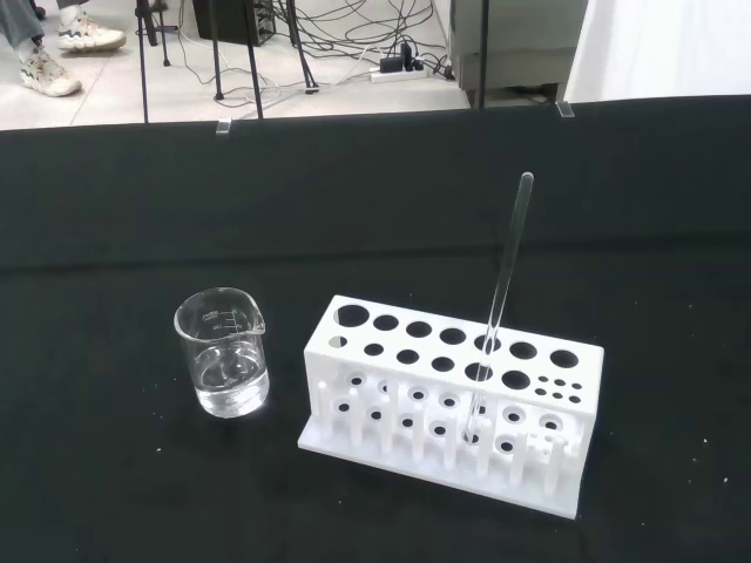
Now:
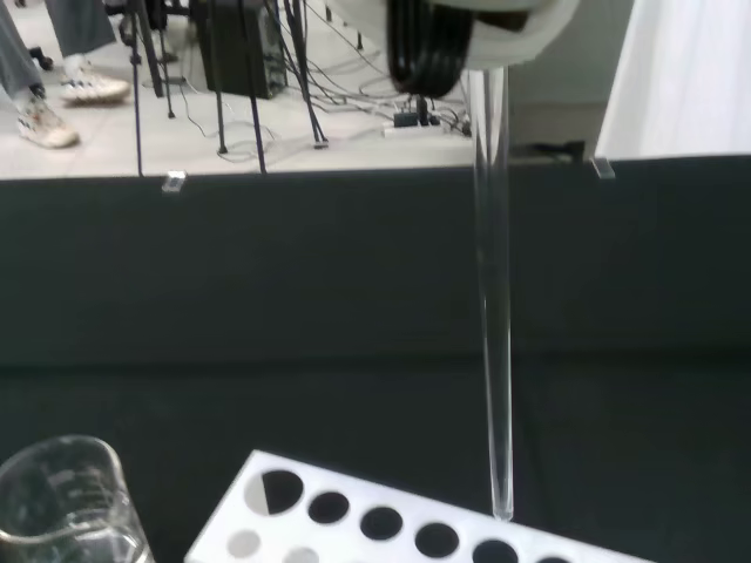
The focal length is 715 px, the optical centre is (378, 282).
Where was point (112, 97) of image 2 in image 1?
[108, 46]
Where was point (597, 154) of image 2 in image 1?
[565, 98]
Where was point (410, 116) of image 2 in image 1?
[395, 61]
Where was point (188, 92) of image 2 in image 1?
[182, 40]
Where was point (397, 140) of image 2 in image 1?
[383, 84]
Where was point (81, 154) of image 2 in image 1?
[84, 101]
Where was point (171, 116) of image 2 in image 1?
[167, 64]
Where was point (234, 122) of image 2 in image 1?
[228, 69]
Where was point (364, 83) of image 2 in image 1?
[350, 30]
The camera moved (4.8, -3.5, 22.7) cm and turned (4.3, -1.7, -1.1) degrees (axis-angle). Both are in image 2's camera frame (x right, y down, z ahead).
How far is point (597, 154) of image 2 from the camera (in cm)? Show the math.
Same point in image 1: (565, 98)
Lens distortion: small
Without the rotation = (565, 98) rotated by (-4.3, 1.7, 1.1) degrees = (588, 157)
Parallax in x = 588 - 597 = -9 px, too small to triangulate
Estimated depth ≈ 152.9 cm
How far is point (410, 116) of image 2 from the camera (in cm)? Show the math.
Same point in image 1: (395, 61)
Lens distortion: small
Without the rotation = (395, 61) rotated by (-4.3, 1.7, 1.1) degrees = (419, 119)
Parallax in x = 419 - 410 = 9 px, too small to triangulate
Estimated depth ≈ 271.7 cm
